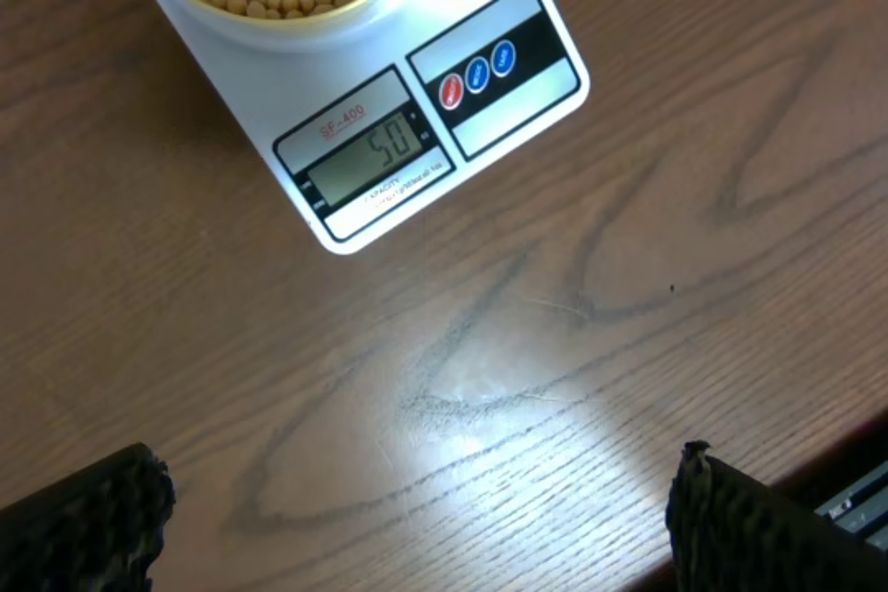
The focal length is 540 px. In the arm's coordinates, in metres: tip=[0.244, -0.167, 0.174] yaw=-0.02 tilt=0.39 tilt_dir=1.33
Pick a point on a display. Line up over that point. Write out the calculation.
Display: pixel (379, 150)
Going straight down, the gripper lands at: (391, 336)
Offset right in the picture ≈ -0.008 m
Offset up in the picture ≈ 0.090 m
Picture right, in the arm's axes = (cos(yaw), sin(yaw)) = (cos(-0.02), sin(-0.02)) = (1.000, -0.020)
Picture up, in the arm's axes = (-sin(yaw), cos(yaw)) = (0.020, 1.000)
Move = offset right × picture right + offset up × picture up = -0.008 × (1.000, -0.020) + 0.090 × (0.020, 1.000) = (-0.006, 0.090) m
Target = tip + move = (0.244, -0.167) + (-0.006, 0.090) = (0.238, -0.077) m
Length of the move = √((-0.006)² + 0.090²) = 0.090 m
Lined up before the move (within 0.02 m)? 0.090 ≥ 0.02, so no
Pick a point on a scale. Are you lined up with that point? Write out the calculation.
Scale: pixel (382, 115)
Going straight down, the gripper lands at: (391, 336)
Offset right in the picture ≈ -0.006 m
Offset up in the picture ≈ 0.105 m
Picture right, in the arm's axes = (cos(yaw), sin(yaw)) = (cos(-0.02), sin(-0.02)) = (1.000, -0.020)
Picture up, in the arm's axes = (-sin(yaw), cos(yaw)) = (0.020, 1.000)
Move = offset right × picture right + offset up × picture up = -0.006 × (1.000, -0.020) + 0.105 × (0.020, 1.000) = (-0.004, 0.105) m
Target = tip + move = (0.244, -0.167) + (-0.004, 0.105) = (0.240, -0.062) m
Length of the move = √((-0.004)² + 0.105²) = 0.105 m
Lined up (within 0.02 m)? 0.105 ≥ 0.02, so no
